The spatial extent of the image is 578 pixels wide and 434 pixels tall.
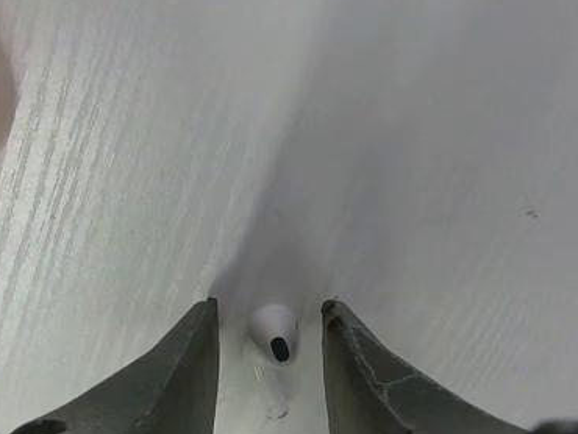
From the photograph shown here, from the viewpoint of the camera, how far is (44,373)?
0.15 meters

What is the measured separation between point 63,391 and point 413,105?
113mm

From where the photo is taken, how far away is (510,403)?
0.16 metres

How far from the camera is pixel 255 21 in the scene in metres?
0.14

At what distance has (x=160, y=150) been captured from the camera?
141 millimetres

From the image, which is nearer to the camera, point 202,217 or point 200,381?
point 200,381

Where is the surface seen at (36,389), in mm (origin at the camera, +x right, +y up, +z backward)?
(-65, -45, -154)

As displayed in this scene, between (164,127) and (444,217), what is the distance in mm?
70

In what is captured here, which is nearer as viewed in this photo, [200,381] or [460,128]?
[200,381]

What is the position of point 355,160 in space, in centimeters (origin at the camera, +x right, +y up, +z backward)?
(1.5, 1.3, -14.4)

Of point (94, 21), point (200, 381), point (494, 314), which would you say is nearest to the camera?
point (200, 381)

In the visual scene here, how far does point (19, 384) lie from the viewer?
0.503ft

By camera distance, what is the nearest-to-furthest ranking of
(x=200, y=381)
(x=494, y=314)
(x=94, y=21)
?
(x=200, y=381) < (x=94, y=21) < (x=494, y=314)

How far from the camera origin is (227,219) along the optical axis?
0.478ft

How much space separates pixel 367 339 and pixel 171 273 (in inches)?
2.18

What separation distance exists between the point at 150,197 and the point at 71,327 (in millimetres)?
40

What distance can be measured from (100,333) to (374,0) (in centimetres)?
10.2

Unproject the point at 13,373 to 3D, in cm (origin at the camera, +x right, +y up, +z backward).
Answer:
(-7.1, -4.0, -15.3)

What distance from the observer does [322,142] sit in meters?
0.14

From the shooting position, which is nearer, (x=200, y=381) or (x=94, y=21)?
(x=200, y=381)

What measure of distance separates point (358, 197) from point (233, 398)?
0.203ft

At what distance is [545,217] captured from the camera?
0.15 m

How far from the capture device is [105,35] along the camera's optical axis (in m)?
0.13
